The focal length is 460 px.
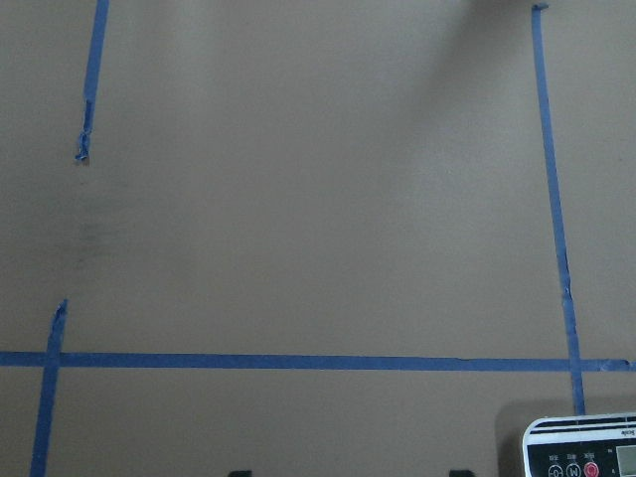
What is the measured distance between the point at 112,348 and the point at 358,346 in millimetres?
180

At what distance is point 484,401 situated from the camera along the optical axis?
0.362 metres

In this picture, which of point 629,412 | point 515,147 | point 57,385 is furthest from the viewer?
point 515,147

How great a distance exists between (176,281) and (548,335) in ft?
0.993

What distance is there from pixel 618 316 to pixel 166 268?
1.239 ft

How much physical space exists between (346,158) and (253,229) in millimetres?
99

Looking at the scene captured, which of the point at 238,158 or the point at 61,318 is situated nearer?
the point at 61,318

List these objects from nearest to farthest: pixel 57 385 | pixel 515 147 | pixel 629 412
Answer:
pixel 57 385
pixel 629 412
pixel 515 147

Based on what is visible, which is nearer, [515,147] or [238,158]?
[238,158]

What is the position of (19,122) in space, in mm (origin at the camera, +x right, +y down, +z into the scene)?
(-232, -92, 357)

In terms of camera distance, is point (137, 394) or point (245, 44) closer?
point (137, 394)

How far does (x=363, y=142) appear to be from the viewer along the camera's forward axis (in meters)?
0.397

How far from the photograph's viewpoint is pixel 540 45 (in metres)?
0.446

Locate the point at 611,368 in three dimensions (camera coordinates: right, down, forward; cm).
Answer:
(24.4, 10.6, 38.4)

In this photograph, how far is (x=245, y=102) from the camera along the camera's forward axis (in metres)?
0.389

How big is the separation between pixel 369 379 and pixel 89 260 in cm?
22.7

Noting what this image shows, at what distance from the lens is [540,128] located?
1.396 ft

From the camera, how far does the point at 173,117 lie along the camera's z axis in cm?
37.7

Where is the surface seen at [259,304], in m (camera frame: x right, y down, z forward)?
(-0.045, 0.048, 0.354)

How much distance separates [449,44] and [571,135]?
14.2 centimetres

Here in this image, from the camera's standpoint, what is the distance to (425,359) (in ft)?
1.191

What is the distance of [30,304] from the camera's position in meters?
0.330

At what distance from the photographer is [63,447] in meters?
0.312
